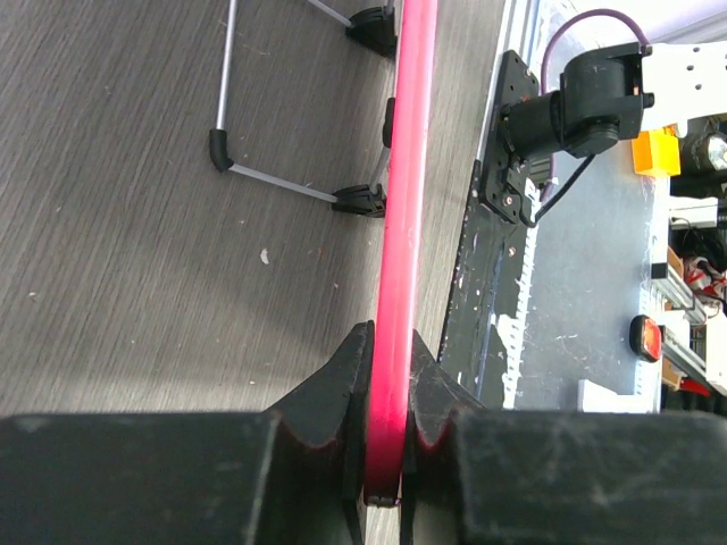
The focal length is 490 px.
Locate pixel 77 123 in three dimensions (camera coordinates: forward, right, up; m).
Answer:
(0.264, -0.150, 0.079)

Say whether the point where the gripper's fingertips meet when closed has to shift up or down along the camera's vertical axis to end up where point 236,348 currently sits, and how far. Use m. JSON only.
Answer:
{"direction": "down", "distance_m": 0.029}

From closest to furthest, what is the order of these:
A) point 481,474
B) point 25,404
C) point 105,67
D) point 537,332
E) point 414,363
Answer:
point 481,474, point 414,363, point 25,404, point 105,67, point 537,332

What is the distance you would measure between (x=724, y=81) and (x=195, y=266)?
43.5cm

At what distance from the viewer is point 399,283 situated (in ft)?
0.263

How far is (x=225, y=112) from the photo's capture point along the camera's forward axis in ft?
1.052

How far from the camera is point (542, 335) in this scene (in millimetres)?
566

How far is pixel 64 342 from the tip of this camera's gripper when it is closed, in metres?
0.187

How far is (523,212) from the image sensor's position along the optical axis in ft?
1.790

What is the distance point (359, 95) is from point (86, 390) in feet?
0.936

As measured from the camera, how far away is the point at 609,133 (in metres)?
0.432

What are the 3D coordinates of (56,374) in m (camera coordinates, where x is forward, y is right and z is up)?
(0.249, -0.152, -0.050)

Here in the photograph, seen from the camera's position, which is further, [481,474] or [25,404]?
[25,404]

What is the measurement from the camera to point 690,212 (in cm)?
321.3

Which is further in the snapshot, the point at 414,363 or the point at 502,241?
the point at 502,241

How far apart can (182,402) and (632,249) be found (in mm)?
745

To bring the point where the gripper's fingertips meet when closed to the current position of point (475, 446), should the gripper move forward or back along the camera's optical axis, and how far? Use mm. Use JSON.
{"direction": "back", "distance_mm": 117}

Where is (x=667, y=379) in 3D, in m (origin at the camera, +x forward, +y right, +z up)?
(0.896, 0.578, -0.204)

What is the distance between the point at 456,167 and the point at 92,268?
0.337 m

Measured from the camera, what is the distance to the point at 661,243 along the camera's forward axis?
0.884 metres

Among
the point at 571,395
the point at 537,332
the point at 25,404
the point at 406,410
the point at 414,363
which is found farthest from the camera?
the point at 571,395

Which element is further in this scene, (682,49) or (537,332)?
(537,332)

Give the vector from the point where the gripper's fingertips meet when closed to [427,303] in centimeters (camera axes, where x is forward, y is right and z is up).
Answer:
(29.0, 5.3, -0.9)

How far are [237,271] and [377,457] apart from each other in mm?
255

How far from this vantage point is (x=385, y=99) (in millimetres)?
422

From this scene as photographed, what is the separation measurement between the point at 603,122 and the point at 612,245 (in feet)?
1.162

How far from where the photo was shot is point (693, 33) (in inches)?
27.08
